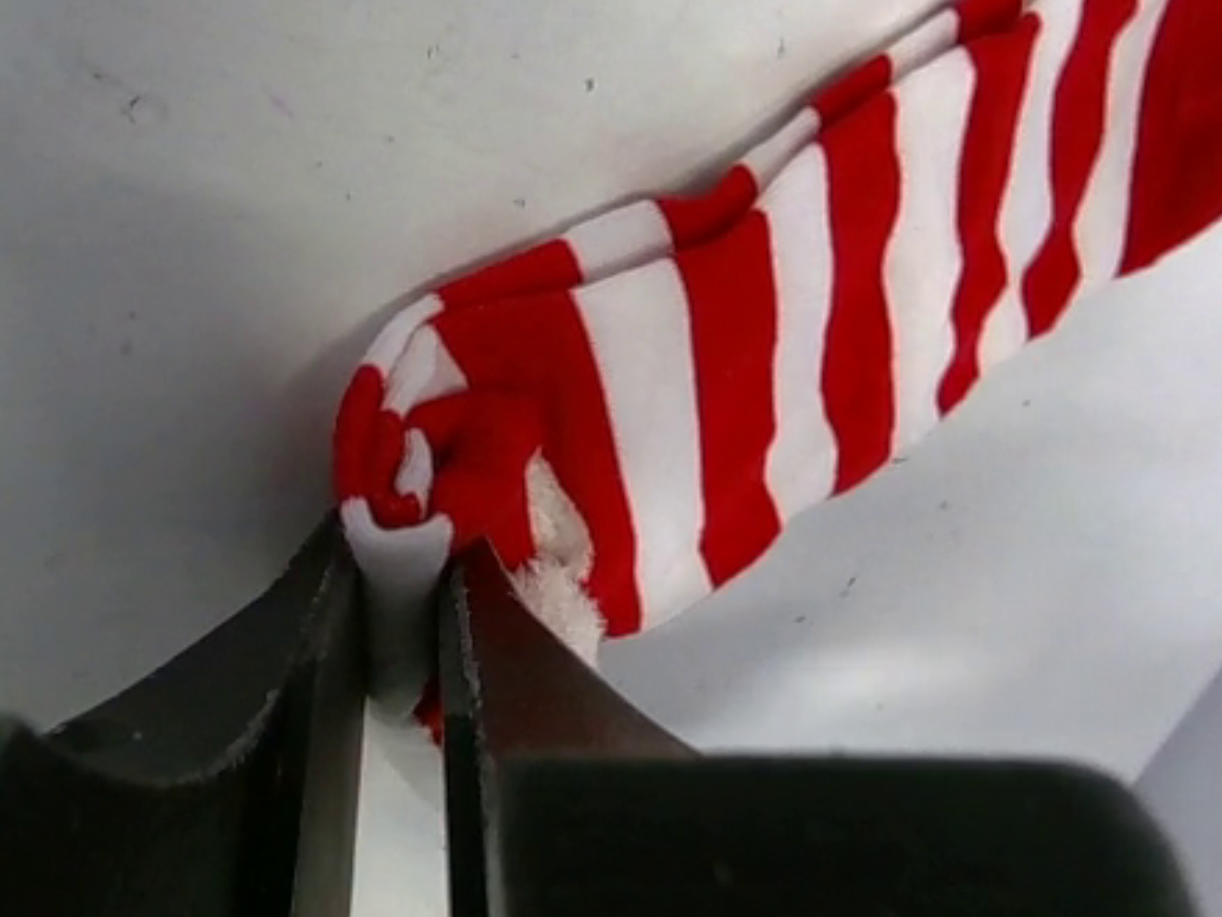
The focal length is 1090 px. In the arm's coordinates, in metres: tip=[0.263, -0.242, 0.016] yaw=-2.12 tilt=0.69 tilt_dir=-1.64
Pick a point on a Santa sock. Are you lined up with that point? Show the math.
Santa sock: pixel (631, 398)
Spot straight below the gripper: (372, 501)
Gap right in the image ~ 0.032 m
Gap up in the image ~ 0.014 m
Image right, in the arm's axes = (cos(yaw), sin(yaw)) = (cos(-2.12), sin(-2.12)) = (-0.522, -0.853)
Image up, in the arm's axes = (-sin(yaw), cos(yaw)) = (0.853, -0.522)
Move = gap right * image right + gap up * image up = 0.032 * (-0.522, -0.853) + 0.014 * (0.853, -0.522) = (-0.005, -0.035) m
Target = tip + move = (0.263, -0.242) + (-0.005, -0.035) = (0.258, -0.277) m
Distance to move = sqrt((-0.005)**2 + (-0.035)**2) = 0.035 m
Lined up (within 0.02 m)? 0.035 >= 0.02, so no
